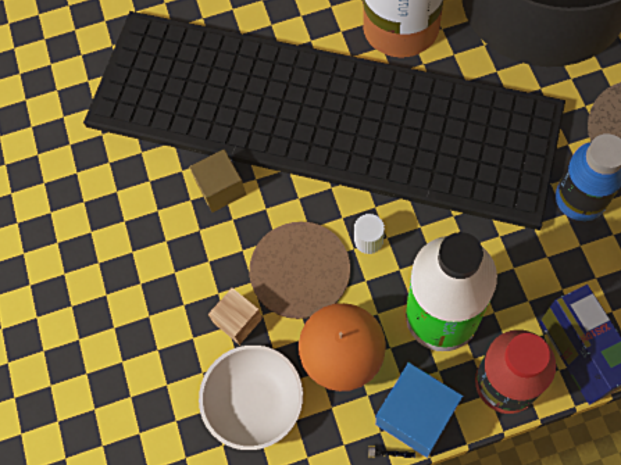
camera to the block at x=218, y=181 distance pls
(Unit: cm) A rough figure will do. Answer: 76 centimeters
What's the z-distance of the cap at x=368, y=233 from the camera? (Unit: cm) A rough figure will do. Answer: 74 centimeters
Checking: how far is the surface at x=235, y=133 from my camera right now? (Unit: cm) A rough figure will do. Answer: 80 centimeters
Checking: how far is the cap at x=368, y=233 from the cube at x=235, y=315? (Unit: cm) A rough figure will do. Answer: 13 centimeters
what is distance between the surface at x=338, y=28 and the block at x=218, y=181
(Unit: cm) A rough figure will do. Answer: 21 centimeters
